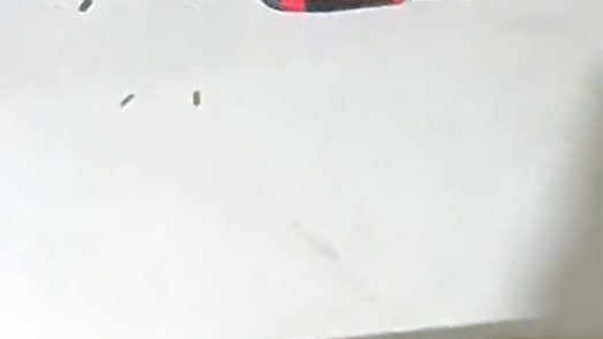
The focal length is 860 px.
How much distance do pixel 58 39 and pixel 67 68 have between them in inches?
1.31

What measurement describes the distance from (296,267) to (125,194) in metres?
0.170

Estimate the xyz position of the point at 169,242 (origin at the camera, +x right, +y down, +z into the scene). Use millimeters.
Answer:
(-119, 65, 774)

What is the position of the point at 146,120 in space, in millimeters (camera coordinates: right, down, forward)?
(-145, -46, 798)

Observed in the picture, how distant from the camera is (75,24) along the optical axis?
82.7cm

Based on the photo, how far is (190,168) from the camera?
0.789 meters

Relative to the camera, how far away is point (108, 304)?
2.489 ft

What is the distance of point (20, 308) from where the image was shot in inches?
29.51

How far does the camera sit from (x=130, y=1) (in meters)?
0.836

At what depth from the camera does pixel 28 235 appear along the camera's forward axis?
766 millimetres

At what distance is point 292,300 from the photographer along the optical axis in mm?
761

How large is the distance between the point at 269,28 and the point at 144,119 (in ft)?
0.489

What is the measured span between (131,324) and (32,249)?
112 millimetres

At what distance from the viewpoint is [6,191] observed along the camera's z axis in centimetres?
77.1

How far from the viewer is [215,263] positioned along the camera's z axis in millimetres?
769

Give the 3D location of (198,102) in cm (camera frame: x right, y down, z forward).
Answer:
(-9.7, -6.3, 80.3)
